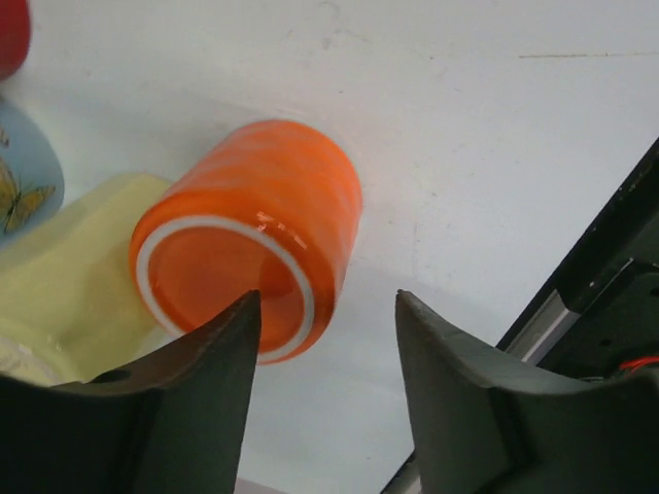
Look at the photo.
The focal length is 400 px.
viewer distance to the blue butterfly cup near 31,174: 214 millimetres.
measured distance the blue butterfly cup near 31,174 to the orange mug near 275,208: 166 millimetres.
